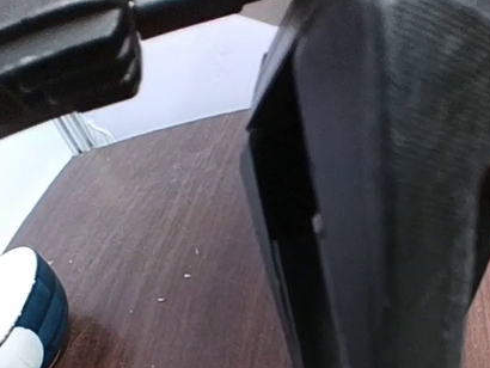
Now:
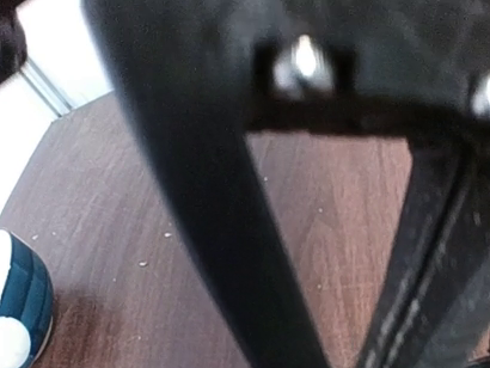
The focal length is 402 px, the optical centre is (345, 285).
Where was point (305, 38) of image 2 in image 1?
moved
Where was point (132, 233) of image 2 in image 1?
[151, 270]
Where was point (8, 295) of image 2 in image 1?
[30, 308]
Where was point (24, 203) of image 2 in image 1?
[41, 228]
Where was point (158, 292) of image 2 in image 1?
[175, 326]
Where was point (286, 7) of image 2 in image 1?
moved
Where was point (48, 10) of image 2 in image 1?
hidden
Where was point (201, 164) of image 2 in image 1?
moved
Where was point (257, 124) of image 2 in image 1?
moved
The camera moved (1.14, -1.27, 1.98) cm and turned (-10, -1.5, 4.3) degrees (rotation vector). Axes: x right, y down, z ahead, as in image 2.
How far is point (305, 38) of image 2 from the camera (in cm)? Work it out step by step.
In image 1: it moved, so can't triangulate
Depth: about 3.0 cm
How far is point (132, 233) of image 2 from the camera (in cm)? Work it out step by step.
In image 1: (151, 270)
Lens distortion: too large to triangulate
Depth: about 25.9 cm
